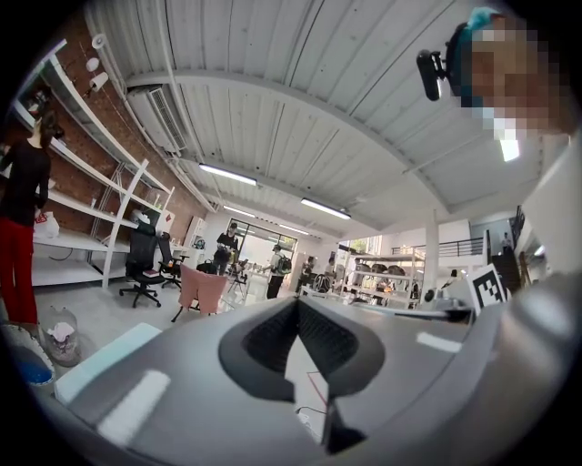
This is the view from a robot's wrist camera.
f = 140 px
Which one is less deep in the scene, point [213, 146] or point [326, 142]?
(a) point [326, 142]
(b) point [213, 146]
a
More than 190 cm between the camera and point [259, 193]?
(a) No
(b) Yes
b
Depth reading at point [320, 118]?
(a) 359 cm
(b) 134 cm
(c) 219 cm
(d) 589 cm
b
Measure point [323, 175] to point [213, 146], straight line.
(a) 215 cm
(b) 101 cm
a
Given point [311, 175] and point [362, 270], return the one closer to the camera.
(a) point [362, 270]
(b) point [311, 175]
b
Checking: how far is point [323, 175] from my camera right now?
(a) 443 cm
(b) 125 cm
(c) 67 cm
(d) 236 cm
d
